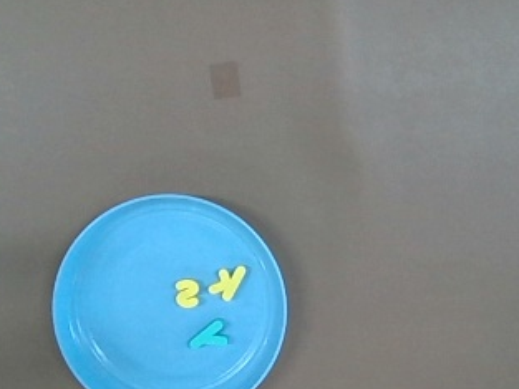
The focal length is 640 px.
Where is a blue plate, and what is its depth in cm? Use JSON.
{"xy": [155, 340], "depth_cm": 56.3}
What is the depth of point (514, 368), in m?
0.576
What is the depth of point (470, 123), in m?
0.556
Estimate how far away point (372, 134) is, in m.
0.556
